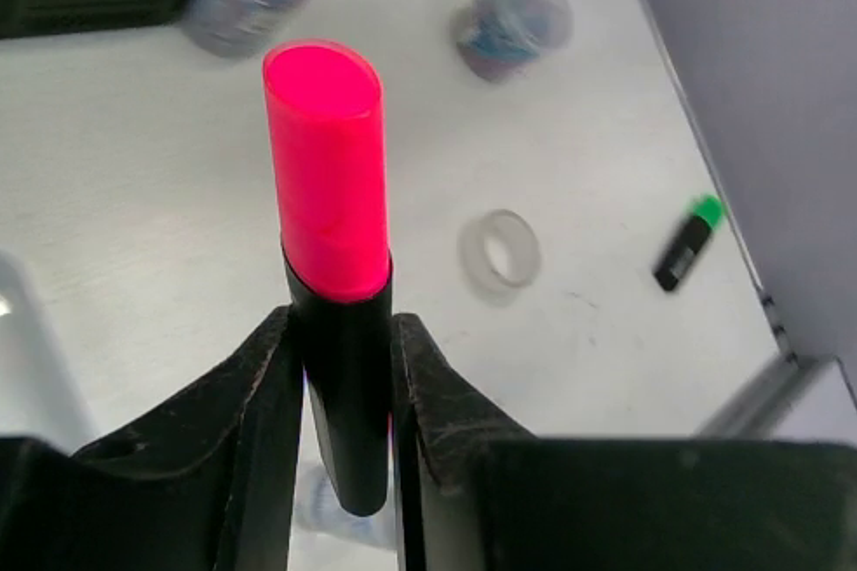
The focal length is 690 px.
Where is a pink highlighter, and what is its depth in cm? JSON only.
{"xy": [323, 87], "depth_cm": 9.4}
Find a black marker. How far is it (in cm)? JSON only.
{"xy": [706, 216], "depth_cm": 56.3}
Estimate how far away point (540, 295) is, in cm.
45.7
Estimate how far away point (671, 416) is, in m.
0.51
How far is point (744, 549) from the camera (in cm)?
3.1
